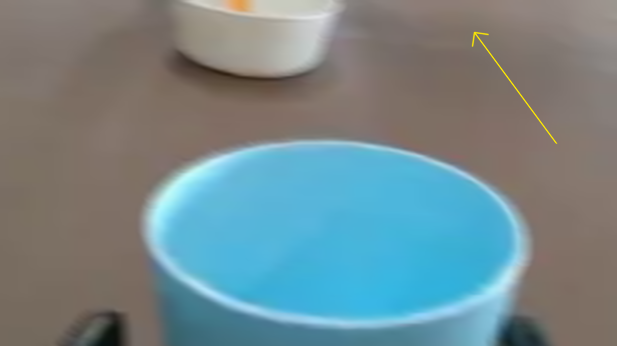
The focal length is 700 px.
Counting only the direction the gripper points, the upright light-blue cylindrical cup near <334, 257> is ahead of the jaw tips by 1.0 in.
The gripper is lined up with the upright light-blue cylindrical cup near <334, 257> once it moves 0.1 in right and 0.3 in up.
